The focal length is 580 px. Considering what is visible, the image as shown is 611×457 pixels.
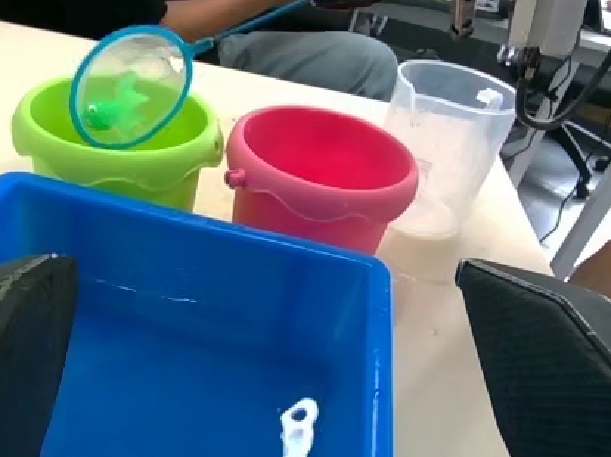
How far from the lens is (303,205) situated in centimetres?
29.6

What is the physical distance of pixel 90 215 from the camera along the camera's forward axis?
276mm

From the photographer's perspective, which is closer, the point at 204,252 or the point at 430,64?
the point at 204,252

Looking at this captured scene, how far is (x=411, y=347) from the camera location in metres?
0.355

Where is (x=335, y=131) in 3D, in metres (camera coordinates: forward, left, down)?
(0.372, -0.018, -0.061)

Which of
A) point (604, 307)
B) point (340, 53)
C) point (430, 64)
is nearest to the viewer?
point (604, 307)

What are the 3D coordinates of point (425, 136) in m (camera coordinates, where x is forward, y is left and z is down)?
(0.389, -0.078, -0.060)

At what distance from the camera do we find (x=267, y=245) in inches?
10.59

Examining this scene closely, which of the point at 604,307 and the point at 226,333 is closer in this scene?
the point at 604,307

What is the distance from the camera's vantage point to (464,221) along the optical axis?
470 millimetres

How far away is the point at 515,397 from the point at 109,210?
0.229 meters

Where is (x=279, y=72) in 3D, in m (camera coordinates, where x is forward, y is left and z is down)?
(1.011, 0.047, -0.270)

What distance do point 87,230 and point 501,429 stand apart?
238 millimetres

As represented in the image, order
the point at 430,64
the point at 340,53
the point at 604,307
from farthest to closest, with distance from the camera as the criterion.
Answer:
the point at 340,53
the point at 430,64
the point at 604,307

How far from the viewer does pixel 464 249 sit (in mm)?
458

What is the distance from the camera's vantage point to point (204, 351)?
0.295m

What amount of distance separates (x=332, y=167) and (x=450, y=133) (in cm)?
7.8

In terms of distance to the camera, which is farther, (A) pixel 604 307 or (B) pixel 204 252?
(B) pixel 204 252

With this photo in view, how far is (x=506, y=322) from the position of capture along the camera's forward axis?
8.6 cm

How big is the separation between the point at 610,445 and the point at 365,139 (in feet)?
1.019

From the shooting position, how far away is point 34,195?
27.2 centimetres

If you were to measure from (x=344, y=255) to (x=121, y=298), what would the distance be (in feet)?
0.394

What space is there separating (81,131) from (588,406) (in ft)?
0.956
